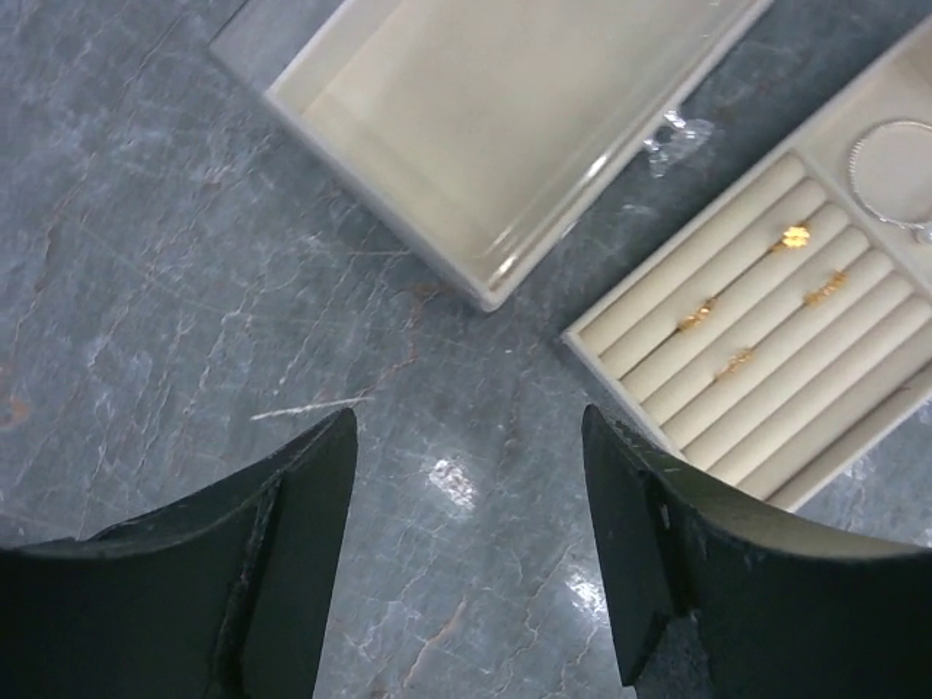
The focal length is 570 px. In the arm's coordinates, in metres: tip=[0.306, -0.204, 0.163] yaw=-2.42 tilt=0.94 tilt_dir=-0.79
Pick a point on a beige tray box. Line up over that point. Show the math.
Beige tray box: pixel (839, 370)
Going straight down, the gripper lands at: (495, 402)
Offset right in the image ≈ 0.168 m
Offset up in the image ≈ 0.015 m
Image right, in the arm's axes = (cos(yaw), sin(yaw)) = (cos(-2.42), sin(-2.42)) = (-0.751, -0.661)
Image up, in the arm's axes = (-sin(yaw), cos(yaw)) = (0.661, -0.751)
Move = offset right × image right + offset up × image up = 0.168 × (-0.751, -0.661) + 0.015 × (0.661, -0.751) = (-0.116, -0.122) m
Goal = tip + move = (0.306, -0.204) + (-0.116, -0.122) = (0.190, -0.326) m
Distance to move = √((-0.116)² + (-0.122)²) = 0.168 m
Already lined up (within 0.02 m)? 0.168 ≥ 0.02, so no
